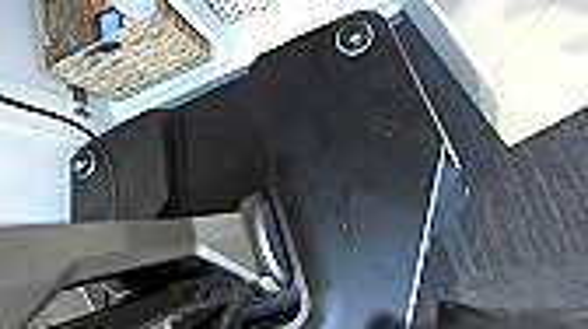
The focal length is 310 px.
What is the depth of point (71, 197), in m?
0.591
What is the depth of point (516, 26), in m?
0.383
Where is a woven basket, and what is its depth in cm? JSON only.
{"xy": [162, 47], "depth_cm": 66.7}
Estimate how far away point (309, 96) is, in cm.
46.9
